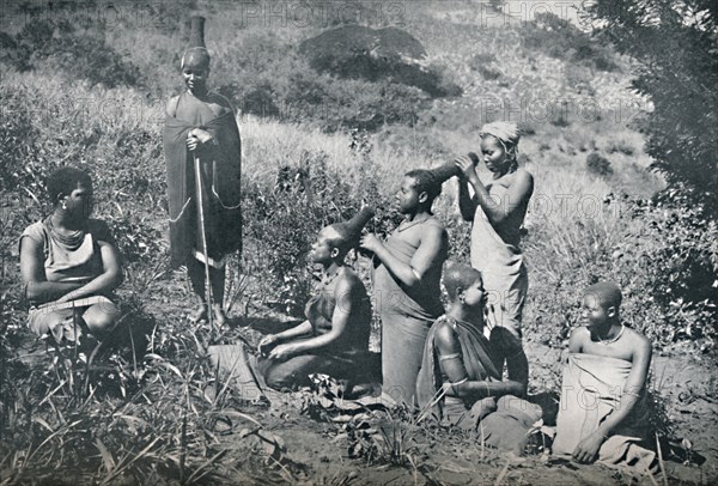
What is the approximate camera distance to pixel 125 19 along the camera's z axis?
5.59 meters

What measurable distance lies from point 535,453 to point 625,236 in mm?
2916

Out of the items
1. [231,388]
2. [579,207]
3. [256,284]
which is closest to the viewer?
[231,388]

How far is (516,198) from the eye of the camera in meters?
4.51

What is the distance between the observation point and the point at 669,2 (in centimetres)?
571

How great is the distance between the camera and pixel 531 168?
7.42m

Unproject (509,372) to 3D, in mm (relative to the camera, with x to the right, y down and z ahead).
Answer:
(918, 794, 4719)

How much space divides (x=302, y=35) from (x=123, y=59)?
1330 mm

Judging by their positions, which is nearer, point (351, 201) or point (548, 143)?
point (351, 201)

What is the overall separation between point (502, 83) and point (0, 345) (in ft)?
14.2

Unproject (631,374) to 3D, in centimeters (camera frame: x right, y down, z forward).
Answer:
(149, 72, 422)

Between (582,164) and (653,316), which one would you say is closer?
(653,316)

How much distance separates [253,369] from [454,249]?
7.56ft

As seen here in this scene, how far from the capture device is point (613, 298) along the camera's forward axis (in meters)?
4.25

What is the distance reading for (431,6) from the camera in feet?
19.2

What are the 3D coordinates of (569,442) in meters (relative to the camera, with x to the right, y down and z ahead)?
(1.16, 1.10, 4.26)

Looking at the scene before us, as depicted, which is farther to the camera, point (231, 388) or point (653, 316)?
point (653, 316)

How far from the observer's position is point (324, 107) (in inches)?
243

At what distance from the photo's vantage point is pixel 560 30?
20.2 feet

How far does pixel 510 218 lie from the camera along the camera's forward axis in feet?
14.9

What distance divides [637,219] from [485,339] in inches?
116

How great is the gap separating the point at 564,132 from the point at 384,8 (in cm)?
276

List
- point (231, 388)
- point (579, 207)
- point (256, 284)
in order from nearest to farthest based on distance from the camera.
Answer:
point (231, 388) → point (256, 284) → point (579, 207)
